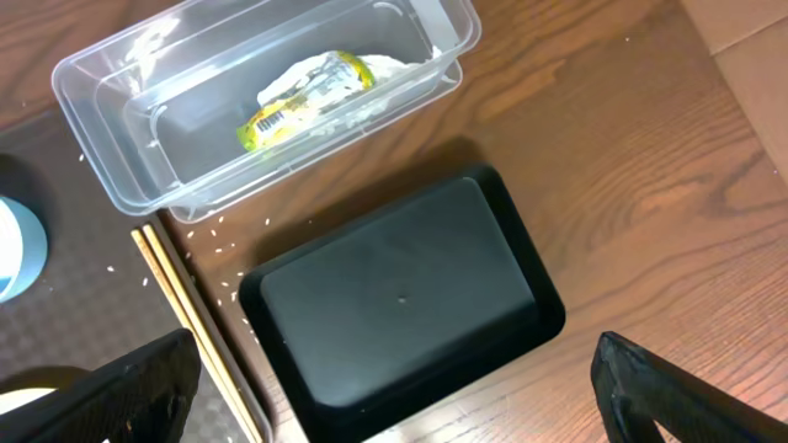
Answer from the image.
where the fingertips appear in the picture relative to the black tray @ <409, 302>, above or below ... Below.
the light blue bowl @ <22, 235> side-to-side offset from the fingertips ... 32 centimetres to the left.
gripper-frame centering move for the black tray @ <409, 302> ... 2 centimetres to the right and 17 centimetres down.
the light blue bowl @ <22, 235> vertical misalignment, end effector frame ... 9 centimetres down.
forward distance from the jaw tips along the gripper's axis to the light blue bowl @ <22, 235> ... 24 centimetres.
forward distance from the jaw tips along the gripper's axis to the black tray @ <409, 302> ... 26 centimetres.
